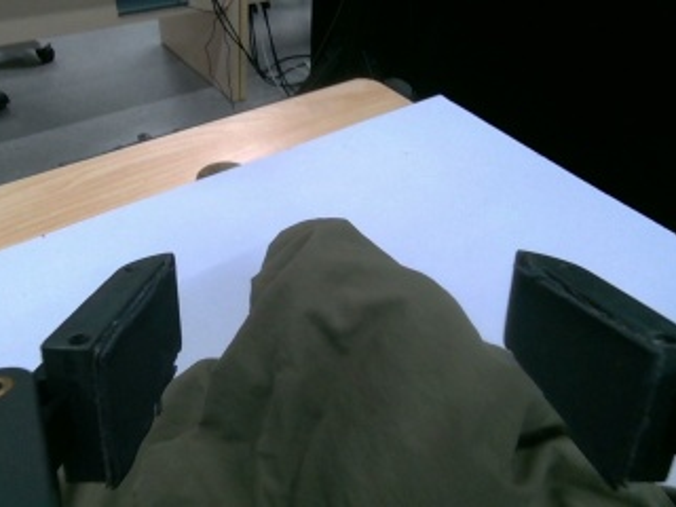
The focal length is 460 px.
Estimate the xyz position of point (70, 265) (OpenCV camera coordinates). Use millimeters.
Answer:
(-167, 7, 271)

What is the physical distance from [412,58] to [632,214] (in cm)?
123.5

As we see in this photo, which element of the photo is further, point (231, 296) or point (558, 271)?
point (231, 296)

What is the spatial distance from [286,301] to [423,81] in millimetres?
1471

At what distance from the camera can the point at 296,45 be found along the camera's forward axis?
6.033 ft

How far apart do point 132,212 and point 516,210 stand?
0.294 meters

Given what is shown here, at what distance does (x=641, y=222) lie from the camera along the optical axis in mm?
391

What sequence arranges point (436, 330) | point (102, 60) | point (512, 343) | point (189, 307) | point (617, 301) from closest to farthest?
point (617, 301)
point (512, 343)
point (436, 330)
point (189, 307)
point (102, 60)

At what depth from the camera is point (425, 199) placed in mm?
371

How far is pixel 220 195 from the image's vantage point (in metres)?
0.338

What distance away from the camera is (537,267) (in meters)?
0.094

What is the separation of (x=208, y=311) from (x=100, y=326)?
0.675 feet

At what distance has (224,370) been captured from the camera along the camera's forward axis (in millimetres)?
148

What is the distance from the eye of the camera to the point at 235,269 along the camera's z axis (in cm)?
29.1

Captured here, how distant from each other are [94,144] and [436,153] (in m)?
1.258

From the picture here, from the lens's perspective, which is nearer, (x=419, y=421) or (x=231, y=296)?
(x=419, y=421)

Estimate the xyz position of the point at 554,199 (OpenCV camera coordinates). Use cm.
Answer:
(17.7, -4.4, 39.6)

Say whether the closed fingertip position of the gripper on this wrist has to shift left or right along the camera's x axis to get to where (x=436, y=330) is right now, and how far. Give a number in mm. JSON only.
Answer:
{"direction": "right", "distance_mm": 28}

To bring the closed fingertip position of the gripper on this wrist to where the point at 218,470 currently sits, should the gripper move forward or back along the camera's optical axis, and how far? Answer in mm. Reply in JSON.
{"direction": "forward", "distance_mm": 27}

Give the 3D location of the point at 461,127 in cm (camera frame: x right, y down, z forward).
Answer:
(11.8, -12.2, 45.8)

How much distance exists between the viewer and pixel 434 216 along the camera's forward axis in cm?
35.9

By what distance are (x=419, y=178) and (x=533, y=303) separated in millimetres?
306

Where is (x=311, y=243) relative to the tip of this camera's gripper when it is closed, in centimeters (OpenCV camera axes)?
(-0.8, -1.1, 4.3)

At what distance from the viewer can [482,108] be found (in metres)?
1.342

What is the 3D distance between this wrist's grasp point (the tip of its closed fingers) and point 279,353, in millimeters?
34

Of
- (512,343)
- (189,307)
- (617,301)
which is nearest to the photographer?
(617,301)
